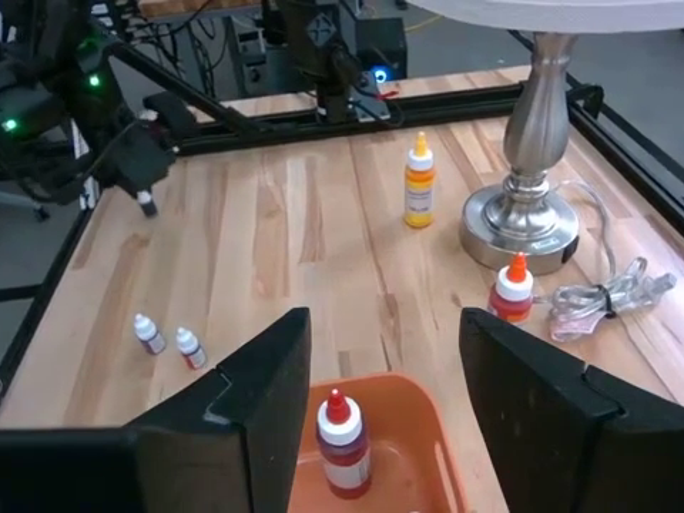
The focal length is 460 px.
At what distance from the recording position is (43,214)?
2.125m

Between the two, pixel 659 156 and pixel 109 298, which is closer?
pixel 109 298

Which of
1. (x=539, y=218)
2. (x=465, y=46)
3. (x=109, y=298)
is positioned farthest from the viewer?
(x=465, y=46)

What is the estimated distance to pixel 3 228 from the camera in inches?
82.16

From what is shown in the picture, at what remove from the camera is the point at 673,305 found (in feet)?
1.468

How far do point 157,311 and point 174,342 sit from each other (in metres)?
0.053

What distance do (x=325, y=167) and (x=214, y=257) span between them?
0.221 metres

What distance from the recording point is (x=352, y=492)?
13.13 inches

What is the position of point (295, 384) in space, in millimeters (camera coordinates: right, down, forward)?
(-8, 23, 85)

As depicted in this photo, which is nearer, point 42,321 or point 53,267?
point 42,321

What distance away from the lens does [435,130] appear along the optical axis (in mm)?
736

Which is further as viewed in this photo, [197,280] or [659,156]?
[659,156]

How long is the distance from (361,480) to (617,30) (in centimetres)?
32.8

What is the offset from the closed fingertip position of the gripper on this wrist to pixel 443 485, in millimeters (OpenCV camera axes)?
(52, 127, 184)

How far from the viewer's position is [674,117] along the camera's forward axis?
225.8cm

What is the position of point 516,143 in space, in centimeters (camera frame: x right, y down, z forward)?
(16.8, -10.9, 44.0)

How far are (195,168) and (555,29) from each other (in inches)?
22.22

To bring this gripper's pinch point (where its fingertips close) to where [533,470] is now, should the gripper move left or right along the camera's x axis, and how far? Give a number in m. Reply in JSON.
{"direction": "right", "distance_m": 0.020}

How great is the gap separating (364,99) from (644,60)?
2.891m

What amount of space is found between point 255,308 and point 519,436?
432mm

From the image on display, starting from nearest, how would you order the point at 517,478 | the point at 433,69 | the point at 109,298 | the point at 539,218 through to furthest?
1. the point at 517,478
2. the point at 539,218
3. the point at 109,298
4. the point at 433,69

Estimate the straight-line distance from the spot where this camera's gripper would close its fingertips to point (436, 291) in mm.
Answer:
391

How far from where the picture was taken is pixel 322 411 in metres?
0.296

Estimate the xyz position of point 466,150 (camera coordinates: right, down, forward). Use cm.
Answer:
(18.5, -15.7, 68.3)

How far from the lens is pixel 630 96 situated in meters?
2.455

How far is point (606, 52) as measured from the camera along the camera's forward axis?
2.901 m

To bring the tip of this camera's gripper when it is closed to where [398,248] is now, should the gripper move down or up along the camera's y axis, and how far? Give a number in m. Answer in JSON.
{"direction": "up", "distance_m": 0.027}
